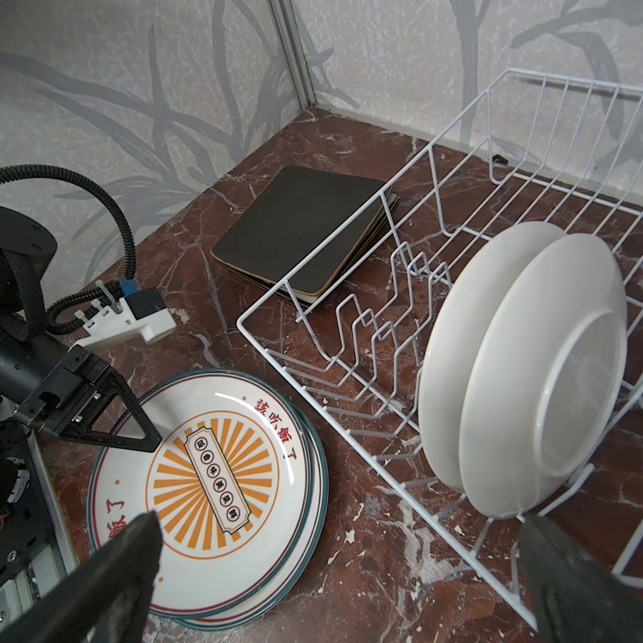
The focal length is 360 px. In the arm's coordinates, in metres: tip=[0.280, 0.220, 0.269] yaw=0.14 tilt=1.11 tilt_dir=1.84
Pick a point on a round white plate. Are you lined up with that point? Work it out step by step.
Round white plate: pixel (492, 271)
Going straight down, the gripper lands at: (409, 581)
Error right in the image ≈ 0.082 m
Error up in the image ≈ 0.141 m
Image right, in the arm's axes = (cos(yaw), sin(yaw)) = (cos(0.14), sin(0.14)) = (0.990, 0.140)
Image up, in the arm's axes = (-sin(yaw), cos(yaw)) = (-0.140, 0.990)
Move = error right × image right + error up × image up = 0.082 × (0.990, 0.140) + 0.141 × (-0.140, 0.990) = (0.061, 0.151) m
Goal = tip + move = (0.280, 0.220) + (0.061, 0.151) = (0.341, 0.371) m
Length of the move = √(0.061² + 0.151²) = 0.163 m
Lined up (within 0.02 m)? 0.163 ≥ 0.02, so no
